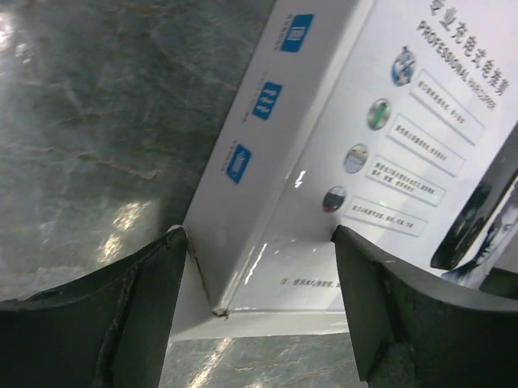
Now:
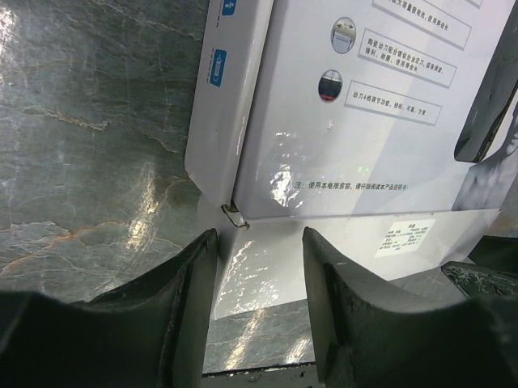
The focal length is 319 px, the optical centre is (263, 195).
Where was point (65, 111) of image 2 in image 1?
[119, 158]
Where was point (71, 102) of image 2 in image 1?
[126, 150]
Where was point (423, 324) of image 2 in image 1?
on the gripper
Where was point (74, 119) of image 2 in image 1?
[126, 166]
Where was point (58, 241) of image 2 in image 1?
hidden
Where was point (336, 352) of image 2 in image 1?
on the gripper
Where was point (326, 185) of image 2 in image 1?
moved
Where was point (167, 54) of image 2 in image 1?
[225, 111]
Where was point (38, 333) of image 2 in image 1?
on the gripper
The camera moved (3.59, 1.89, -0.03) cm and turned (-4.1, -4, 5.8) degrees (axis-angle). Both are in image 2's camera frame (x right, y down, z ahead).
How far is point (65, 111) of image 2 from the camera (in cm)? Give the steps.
Same point in image 1: (119, 158)
Lens distortion: small
Without the rotation = (119, 158) rotated by (4.1, 4, -5.8) degrees = (140, 149)
Parallax in x = 140 - 65 = 75 px
Pixels from centre = 140 - 263 = -123 px
Depth = (focal length · move right - pixels from centre · move ahead) / parallax = (319 · 3.59 - (-123) · (-0.03)) / 75 = (1145.21 - 3.69) / 75 = 1141.52 / 75 = 15.2 cm
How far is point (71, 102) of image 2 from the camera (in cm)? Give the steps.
Same point in image 1: (126, 150)
Lens distortion: small
Without the rotation = (126, 150) rotated by (4.1, 4, -5.8) degrees = (145, 141)
Parallax in x = 145 - 71 = 74 px
Pixels from centre = 145 - 263 = -118 px
Depth = (focal length · move right - pixels from centre · move ahead) / parallax = (319 · 3.59 - (-118) · (-0.03)) / 74 = (1145.21 - 3.54) / 74 = 1141.67 / 74 = 15.4 cm
